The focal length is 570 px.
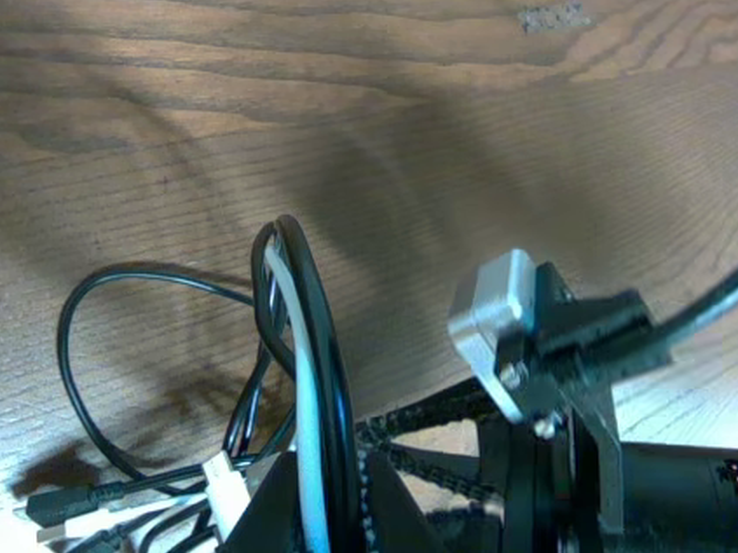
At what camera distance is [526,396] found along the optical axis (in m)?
0.17

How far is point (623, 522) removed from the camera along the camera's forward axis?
0.575ft

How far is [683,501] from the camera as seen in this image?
0.17 m

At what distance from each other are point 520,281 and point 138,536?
0.579 ft

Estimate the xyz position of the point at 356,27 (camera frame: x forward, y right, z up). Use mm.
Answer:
(301, -7, 132)

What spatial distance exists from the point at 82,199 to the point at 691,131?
503 mm

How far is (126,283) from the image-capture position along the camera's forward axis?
0.22 meters

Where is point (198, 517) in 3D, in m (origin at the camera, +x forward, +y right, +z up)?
(0.229, -0.071, -0.100)

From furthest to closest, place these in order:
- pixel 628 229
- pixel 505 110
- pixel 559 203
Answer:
pixel 628 229
pixel 559 203
pixel 505 110

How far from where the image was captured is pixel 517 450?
19.3 cm

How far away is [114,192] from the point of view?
222mm

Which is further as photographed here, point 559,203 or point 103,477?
point 559,203

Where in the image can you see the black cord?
(330, 363)

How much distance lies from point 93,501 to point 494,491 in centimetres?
14.6

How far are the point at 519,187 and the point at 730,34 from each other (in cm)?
37.6

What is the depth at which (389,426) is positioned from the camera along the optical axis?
24.6 cm

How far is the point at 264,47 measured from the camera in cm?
26.7

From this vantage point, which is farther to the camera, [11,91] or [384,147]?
[384,147]
